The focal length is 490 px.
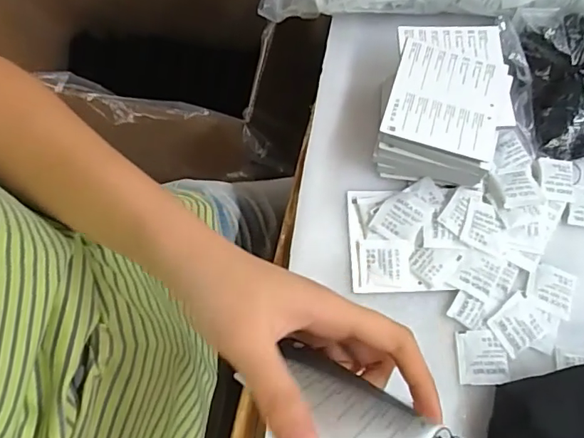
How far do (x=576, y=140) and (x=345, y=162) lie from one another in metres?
0.212

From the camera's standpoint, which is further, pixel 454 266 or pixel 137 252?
pixel 454 266

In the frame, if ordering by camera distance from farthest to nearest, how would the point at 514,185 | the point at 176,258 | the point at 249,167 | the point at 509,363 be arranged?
the point at 249,167 > the point at 514,185 > the point at 509,363 > the point at 176,258

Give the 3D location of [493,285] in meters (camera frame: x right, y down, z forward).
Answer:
(0.168, 0.056, 0.400)

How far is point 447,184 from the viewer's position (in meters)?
0.430

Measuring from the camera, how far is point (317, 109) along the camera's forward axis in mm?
466

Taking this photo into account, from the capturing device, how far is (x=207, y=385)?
0.407 m

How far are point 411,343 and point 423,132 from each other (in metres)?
0.213

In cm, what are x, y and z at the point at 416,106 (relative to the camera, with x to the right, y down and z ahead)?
(10.5, -9.4, 40.6)

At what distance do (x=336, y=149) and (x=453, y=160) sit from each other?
108 millimetres

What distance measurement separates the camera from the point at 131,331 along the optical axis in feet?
1.084

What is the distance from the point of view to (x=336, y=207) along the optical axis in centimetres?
43.3

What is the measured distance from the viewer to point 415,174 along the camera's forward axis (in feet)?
1.403

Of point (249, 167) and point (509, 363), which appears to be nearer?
point (509, 363)

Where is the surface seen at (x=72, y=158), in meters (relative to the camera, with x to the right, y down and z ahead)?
(-0.124, -0.034, 0.290)

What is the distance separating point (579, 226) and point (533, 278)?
6.9 cm

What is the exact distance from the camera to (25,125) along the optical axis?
0.970 feet

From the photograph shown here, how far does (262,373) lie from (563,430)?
22.8 centimetres

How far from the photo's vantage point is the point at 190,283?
0.783ft

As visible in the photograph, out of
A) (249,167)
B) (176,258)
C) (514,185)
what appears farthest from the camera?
(249,167)

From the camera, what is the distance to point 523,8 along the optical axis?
1.496 ft

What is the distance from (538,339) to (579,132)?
192 millimetres
